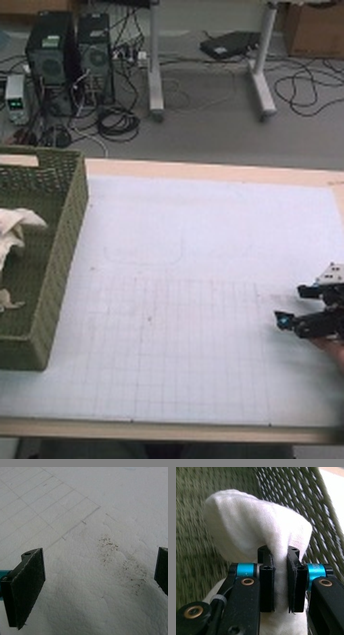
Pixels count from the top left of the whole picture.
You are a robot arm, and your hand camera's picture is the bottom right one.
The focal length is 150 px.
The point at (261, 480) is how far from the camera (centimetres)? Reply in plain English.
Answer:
The point at (261, 480) lies at roughly 28 centimetres from the camera.
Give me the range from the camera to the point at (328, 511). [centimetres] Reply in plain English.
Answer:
The camera is separated from the point at (328, 511) by 17 centimetres.
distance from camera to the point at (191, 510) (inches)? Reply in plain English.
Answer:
The point at (191, 510) sits 8 inches from the camera.
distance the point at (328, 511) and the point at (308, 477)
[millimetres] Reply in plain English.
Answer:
The real-world distance between the point at (328, 511) and the point at (308, 477) is approximately 56 millimetres.
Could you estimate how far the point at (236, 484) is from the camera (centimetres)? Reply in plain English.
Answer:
The point at (236, 484) appears at a camera distance of 26 centimetres.
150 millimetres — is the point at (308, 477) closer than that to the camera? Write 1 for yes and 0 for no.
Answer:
0
